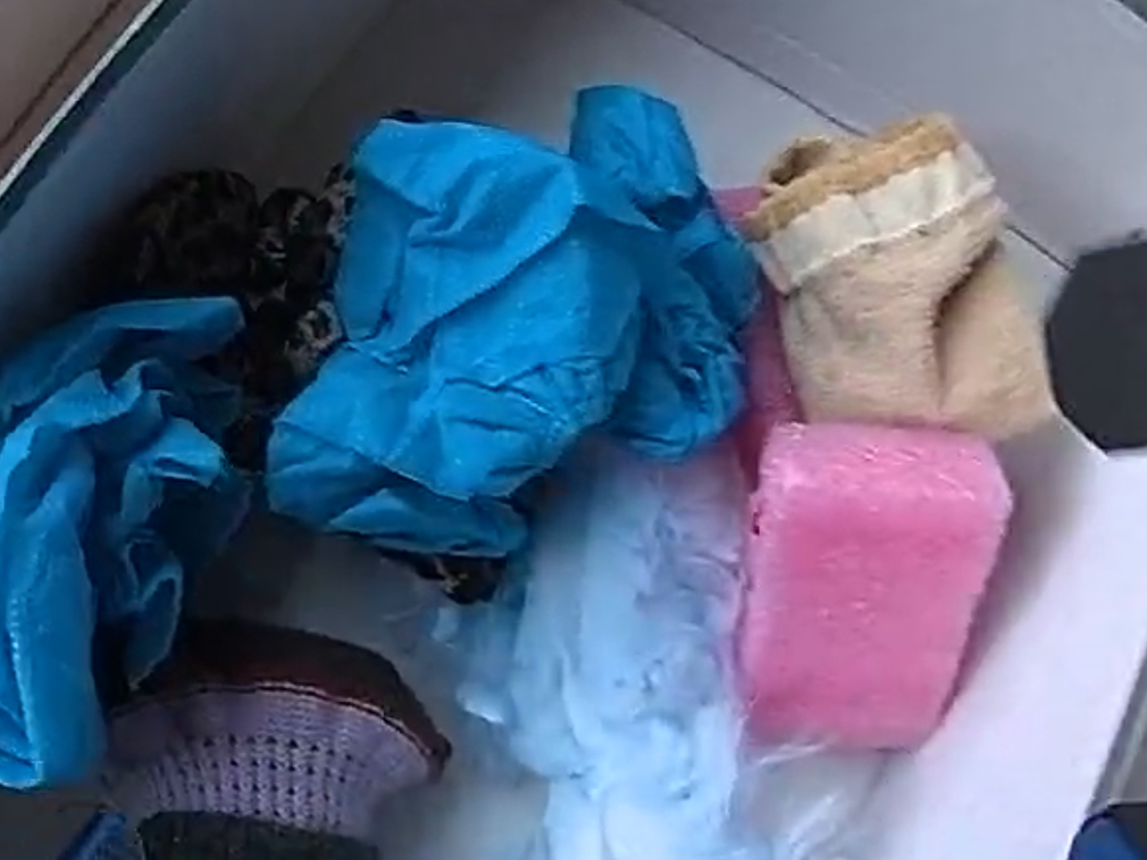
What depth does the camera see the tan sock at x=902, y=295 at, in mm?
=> ~232 mm
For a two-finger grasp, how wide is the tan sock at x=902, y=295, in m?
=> ~0.052 m
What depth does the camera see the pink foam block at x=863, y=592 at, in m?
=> ~0.233 m
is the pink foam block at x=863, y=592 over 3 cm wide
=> yep
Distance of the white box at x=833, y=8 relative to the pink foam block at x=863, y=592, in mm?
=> ~144 mm
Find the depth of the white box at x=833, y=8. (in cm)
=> ~27.6 cm
